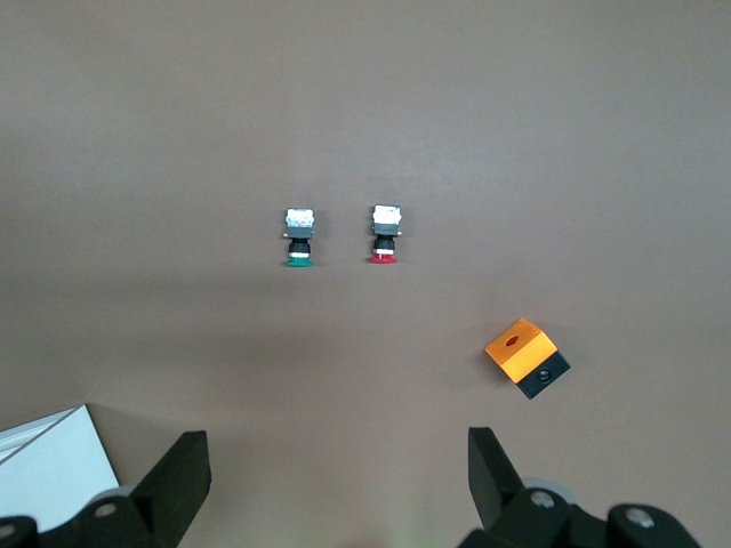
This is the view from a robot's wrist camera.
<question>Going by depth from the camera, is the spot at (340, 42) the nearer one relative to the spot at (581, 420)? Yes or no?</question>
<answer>Yes</answer>
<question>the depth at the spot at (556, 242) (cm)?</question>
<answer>Maybe 62.5 cm.</answer>
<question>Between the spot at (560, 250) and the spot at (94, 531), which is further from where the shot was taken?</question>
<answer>Probably the spot at (560, 250).</answer>
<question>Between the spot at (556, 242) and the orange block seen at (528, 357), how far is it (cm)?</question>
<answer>The distance is about 17.4 cm.</answer>
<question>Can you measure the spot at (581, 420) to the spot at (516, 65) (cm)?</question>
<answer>Around 52.5 cm.</answer>
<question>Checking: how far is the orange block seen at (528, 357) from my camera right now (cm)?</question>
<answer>The camera is 57.0 cm from the orange block seen at (528, 357).</answer>
